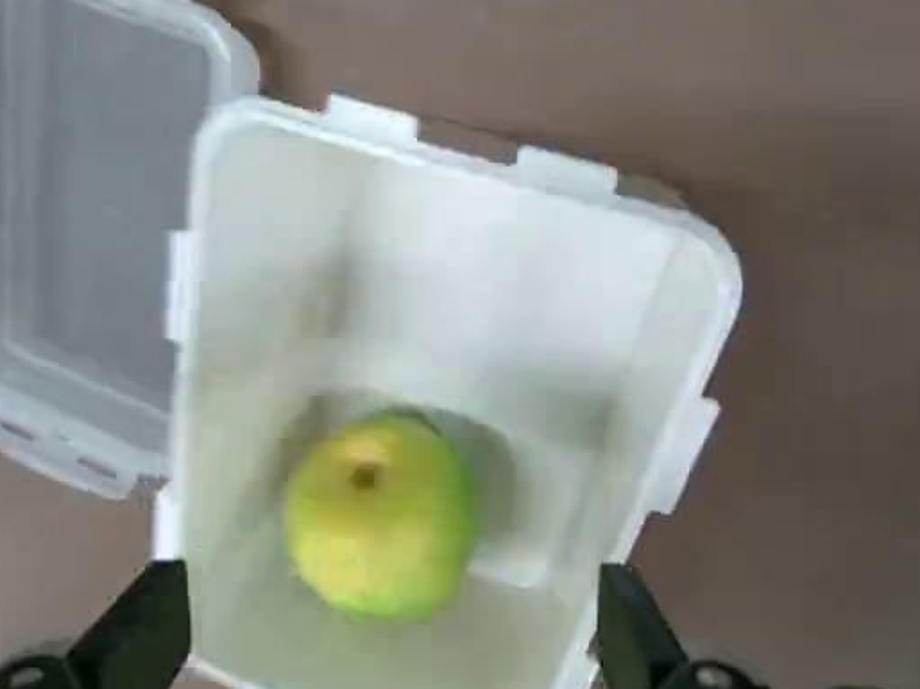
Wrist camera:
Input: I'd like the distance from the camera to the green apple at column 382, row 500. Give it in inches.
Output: 10.6 inches
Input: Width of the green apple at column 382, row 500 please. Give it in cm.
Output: 7.6 centimetres
